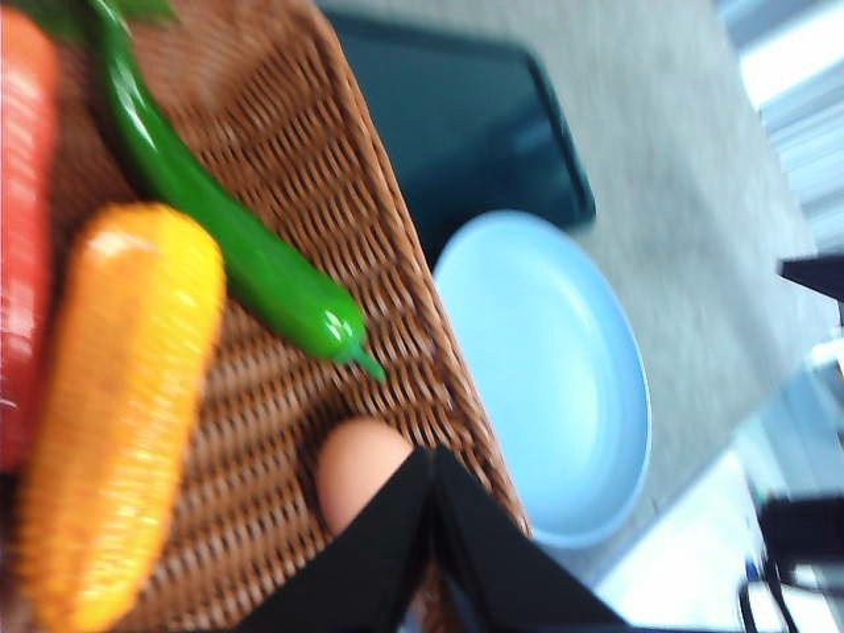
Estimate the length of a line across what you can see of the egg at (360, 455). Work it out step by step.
Actual size ≈ 4.1 cm
Edges: (320, 501), (387, 425)
Size in the image = √((387 - 320)² + (501 - 425)²) = 101 px
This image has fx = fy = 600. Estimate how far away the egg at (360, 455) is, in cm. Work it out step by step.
Distance from the camera = focal length · actual size / size in the image = 600 · 4.1 / 101 = 24.4 cm
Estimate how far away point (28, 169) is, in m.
0.186
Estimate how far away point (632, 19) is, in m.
0.693
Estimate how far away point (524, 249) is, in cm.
41.6
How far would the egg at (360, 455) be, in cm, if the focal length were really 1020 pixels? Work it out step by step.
Distance from the camera = focal length · actual size / size in the image = 1020 · 4.1 / 101 = 41.4 cm
